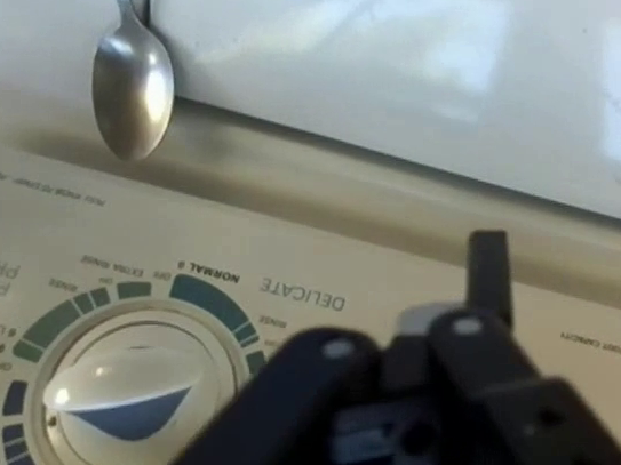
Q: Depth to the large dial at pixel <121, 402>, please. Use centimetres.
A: 28.2 centimetres
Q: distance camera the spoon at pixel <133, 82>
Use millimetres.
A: 345 millimetres
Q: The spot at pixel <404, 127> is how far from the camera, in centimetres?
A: 33.5 centimetres
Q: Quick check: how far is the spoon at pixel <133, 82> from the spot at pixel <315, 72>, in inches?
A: 2.8 inches
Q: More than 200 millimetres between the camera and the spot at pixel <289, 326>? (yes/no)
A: yes
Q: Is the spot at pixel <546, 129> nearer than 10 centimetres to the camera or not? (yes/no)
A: no
